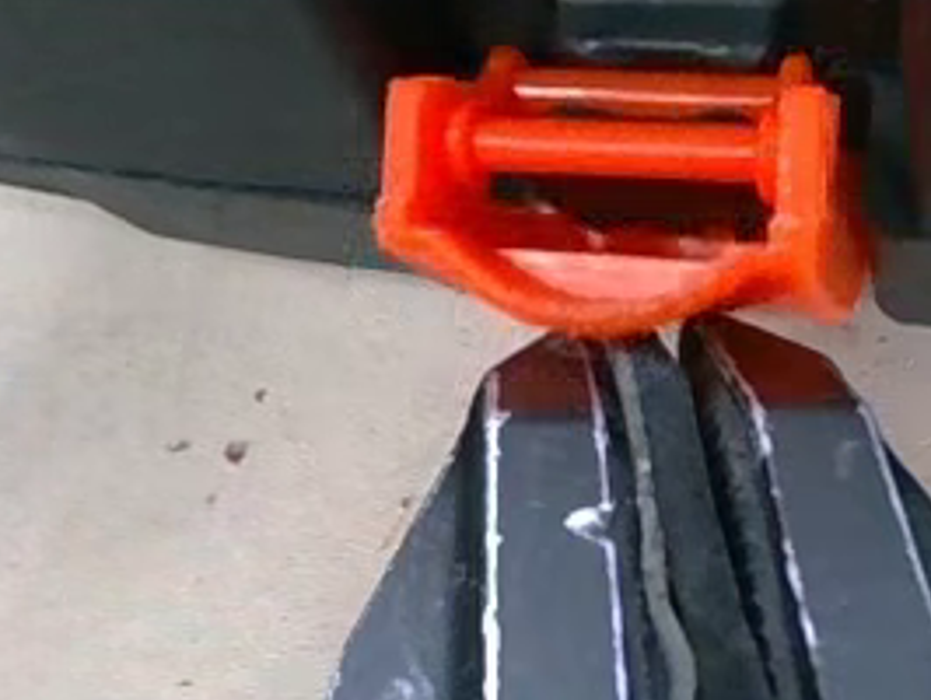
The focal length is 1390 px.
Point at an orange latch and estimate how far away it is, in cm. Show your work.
Position in the image: (516, 159)
Opposite edges: (619, 335), (625, 72)
Apparent size = √((625 − 619)² + (335 − 72)²) = 263 px
Physical size ≈ 1.8 cm
Distance from the camera = focal length × physical size ÷ apparent size = 1390 × 1.8 ÷ 263 = 9.5 cm
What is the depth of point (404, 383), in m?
0.134
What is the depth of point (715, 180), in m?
0.087
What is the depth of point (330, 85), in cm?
9.8
